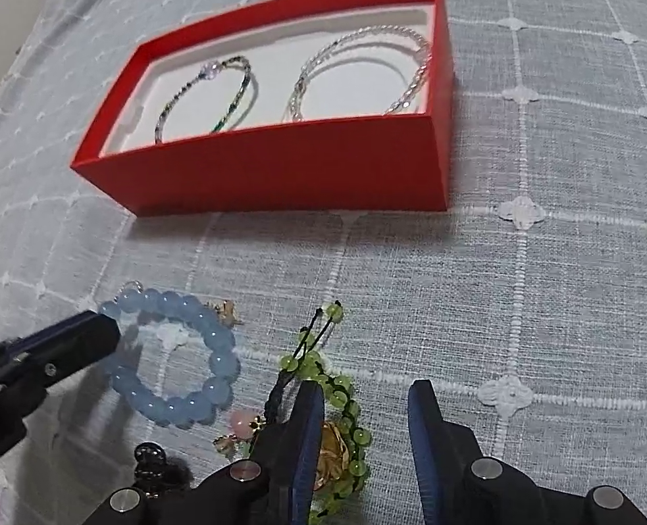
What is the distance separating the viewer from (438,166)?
13.3 cm

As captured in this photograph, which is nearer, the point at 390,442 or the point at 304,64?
the point at 390,442

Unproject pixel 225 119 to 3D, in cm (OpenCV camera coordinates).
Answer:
(-4.4, -6.3, 16.8)

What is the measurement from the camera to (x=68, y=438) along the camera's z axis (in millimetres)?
173

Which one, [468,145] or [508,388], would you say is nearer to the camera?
[508,388]

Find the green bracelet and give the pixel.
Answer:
[335, 437]

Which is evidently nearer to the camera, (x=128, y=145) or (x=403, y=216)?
(x=403, y=216)

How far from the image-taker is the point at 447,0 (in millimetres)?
222

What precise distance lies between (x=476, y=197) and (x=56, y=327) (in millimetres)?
188

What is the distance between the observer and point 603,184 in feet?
0.447

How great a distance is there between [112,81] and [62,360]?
1.024ft

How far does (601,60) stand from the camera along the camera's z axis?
0.540ft

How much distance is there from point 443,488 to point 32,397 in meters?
0.142

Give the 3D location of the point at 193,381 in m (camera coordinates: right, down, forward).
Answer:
(-0.058, 0.051, 0.165)

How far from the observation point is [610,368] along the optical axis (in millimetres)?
108

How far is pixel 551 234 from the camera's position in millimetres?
136

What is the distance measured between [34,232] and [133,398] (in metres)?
0.198

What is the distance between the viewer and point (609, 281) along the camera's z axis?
12.0 cm
